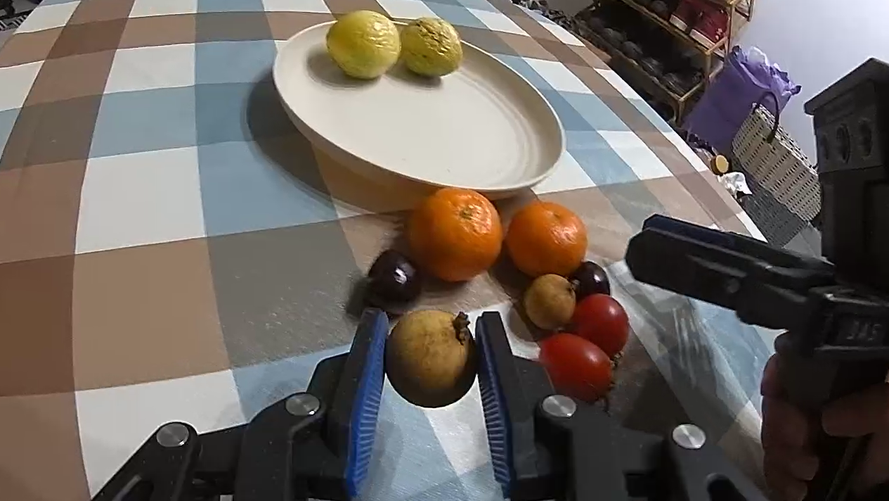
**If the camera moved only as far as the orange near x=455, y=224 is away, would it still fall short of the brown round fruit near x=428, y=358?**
No

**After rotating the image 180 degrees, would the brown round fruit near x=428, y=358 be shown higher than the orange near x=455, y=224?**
Yes

